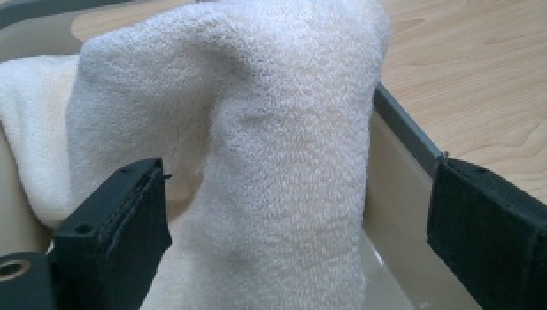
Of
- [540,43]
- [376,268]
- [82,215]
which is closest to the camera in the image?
[82,215]

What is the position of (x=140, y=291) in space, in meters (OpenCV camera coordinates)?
(-0.029, 0.029, 0.081)

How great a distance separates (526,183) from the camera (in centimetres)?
28.6

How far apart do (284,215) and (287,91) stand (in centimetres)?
4.0

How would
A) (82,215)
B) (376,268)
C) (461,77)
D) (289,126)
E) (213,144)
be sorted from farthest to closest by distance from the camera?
(461,77)
(376,268)
(213,144)
(289,126)
(82,215)

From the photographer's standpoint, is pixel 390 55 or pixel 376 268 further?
pixel 390 55

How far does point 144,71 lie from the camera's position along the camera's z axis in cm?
13.2

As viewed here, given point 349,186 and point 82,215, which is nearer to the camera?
point 82,215

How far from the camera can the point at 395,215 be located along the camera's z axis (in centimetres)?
21.4

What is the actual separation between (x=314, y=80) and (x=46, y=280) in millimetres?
94

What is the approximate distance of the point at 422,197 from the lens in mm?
190

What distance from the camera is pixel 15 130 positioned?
19.1 centimetres

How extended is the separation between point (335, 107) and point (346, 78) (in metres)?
0.012

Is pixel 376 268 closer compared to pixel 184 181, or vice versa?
pixel 184 181

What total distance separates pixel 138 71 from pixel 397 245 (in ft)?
0.549

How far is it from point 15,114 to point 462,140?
302 millimetres

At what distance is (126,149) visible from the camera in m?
0.148

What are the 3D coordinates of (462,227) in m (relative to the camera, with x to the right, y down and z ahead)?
(0.042, 0.016, 0.087)

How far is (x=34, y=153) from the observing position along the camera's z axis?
0.178 meters

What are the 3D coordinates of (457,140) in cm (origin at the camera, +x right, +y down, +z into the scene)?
(14.3, -1.1, 30.4)

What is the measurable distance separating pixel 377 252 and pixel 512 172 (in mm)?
134

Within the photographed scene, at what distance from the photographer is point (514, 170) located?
292 mm

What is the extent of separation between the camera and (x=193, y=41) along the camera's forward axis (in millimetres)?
128
